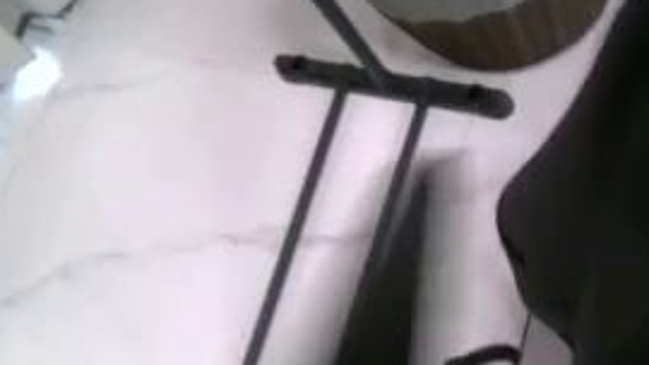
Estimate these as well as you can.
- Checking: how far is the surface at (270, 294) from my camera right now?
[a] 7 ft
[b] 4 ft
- b
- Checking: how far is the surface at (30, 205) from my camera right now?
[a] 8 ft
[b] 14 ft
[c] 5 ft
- c
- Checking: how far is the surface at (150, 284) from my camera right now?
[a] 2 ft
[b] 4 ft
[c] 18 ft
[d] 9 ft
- b
